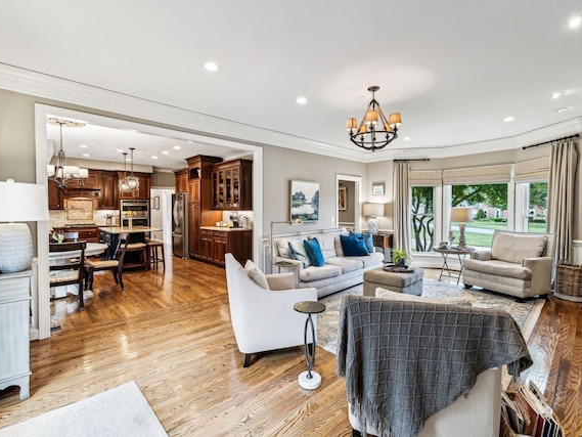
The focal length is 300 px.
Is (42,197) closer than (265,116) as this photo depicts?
Yes

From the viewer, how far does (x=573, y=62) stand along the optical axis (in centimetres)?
278

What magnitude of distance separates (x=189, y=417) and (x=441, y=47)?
347 cm

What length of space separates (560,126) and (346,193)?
4681 millimetres

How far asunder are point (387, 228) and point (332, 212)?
1.46 metres

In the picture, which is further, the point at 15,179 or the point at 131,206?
the point at 131,206

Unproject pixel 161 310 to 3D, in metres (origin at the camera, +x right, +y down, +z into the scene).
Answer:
(-1.75, 1.24, 4.05)

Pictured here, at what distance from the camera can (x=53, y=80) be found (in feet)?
10.5

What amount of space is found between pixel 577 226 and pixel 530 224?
3.17 ft

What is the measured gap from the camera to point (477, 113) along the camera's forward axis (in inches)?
168

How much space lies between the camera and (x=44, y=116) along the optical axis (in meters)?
3.21

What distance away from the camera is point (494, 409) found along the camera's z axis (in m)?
1.41

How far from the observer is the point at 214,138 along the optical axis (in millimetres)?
4638

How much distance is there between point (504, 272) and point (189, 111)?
17.3 ft

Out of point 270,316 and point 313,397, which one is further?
point 270,316

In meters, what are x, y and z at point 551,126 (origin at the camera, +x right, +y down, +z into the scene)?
(4.35, -1.54, 4.86)

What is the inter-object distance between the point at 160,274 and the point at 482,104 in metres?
6.34

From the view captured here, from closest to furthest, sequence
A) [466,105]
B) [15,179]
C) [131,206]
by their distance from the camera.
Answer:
[15,179] < [466,105] < [131,206]

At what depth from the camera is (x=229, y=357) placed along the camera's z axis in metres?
2.79

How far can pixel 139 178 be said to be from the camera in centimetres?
894

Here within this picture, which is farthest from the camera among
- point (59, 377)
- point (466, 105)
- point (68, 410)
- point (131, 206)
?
point (131, 206)

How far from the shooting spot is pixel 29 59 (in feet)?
9.31

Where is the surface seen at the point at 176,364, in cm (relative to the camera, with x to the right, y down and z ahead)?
(-102, 130, 267)
